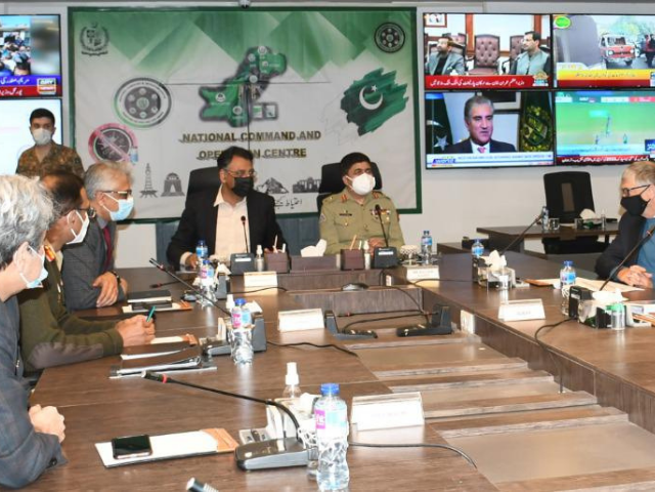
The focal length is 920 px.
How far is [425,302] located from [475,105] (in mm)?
4268

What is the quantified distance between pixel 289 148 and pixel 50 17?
2225 mm

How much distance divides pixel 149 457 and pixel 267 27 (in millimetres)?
6563

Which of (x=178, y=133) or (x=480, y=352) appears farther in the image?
(x=178, y=133)

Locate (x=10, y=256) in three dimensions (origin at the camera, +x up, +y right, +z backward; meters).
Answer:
(-0.02, -0.61, -1.80)

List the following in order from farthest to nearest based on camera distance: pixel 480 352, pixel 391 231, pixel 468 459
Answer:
pixel 391 231, pixel 480 352, pixel 468 459

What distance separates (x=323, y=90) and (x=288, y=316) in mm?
5118

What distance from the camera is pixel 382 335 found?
349 cm

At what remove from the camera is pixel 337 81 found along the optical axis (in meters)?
8.01

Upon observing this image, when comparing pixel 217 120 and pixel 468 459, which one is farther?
pixel 217 120

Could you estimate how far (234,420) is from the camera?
6.46ft

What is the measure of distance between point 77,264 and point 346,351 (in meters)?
1.61

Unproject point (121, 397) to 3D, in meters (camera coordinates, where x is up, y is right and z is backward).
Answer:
(-0.36, -0.50, -2.24)

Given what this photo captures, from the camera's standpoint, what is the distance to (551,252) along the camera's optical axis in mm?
7447

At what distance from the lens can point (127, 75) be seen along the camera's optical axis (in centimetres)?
774

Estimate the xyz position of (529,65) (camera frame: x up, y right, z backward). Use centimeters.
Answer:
(158, 177, -808)

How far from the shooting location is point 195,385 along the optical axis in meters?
2.16

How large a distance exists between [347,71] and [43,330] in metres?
5.74

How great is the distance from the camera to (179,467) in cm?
167

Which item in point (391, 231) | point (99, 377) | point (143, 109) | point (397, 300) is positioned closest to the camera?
point (99, 377)

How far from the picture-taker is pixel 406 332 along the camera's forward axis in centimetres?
345

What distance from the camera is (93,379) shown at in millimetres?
2447

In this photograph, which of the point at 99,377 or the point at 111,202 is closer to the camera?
the point at 99,377
